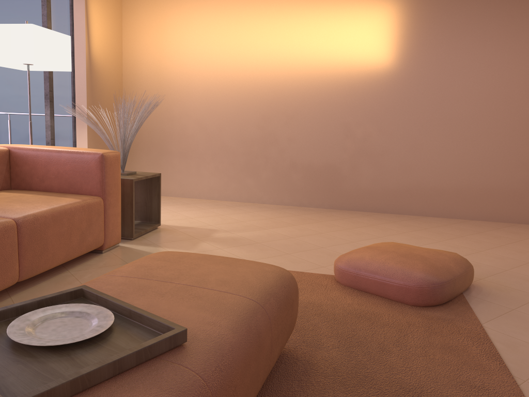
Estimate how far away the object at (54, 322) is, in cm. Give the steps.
Opposite edges: (7, 333), (114, 315)
Actual size ≈ 26.4 cm
Size in pixels = sqrt((114 - 7)^2 + (333 - 315)^2) = 109 px
Focal length ≈ 460 px
Depth = focal length * actual size / size in pixels = 460 * 26.4 / 109 = 111.4 cm
